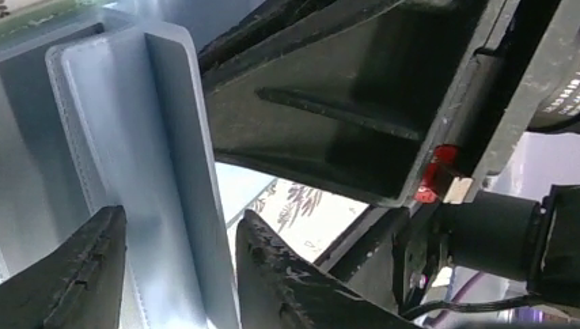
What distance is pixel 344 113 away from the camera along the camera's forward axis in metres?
0.171

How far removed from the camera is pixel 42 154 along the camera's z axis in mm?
150

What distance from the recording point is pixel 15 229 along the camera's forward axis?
14.7 centimetres

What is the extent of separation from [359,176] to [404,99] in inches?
1.03

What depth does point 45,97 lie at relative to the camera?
14.8 cm

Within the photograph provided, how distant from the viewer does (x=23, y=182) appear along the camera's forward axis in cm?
14.7

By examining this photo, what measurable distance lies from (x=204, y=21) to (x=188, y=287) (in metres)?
0.090

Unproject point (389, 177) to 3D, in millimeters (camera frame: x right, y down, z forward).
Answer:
(29, 4, 183)

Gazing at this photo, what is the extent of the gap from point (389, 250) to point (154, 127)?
282 mm

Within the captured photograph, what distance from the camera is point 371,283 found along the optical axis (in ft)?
1.292

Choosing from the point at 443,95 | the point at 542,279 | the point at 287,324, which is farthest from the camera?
the point at 542,279

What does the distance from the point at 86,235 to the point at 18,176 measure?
46 mm

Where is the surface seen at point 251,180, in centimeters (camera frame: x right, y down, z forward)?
(-1.6, 0.6, 23.2)

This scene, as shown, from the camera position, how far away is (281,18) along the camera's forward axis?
7.11 inches

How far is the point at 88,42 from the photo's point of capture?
13.5 centimetres

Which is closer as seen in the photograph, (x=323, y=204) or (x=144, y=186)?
(x=144, y=186)

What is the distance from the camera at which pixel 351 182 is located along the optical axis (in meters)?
0.182

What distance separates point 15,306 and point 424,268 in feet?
1.331

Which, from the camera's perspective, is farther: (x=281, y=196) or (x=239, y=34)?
(x=281, y=196)

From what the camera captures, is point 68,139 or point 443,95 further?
point 443,95

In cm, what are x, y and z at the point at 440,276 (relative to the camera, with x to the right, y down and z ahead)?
(12.0, 9.1, 50.6)

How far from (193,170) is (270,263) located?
0.206ft

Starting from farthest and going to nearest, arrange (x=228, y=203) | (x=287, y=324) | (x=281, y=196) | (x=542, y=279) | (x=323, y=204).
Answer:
(x=542, y=279) → (x=323, y=204) → (x=281, y=196) → (x=228, y=203) → (x=287, y=324)
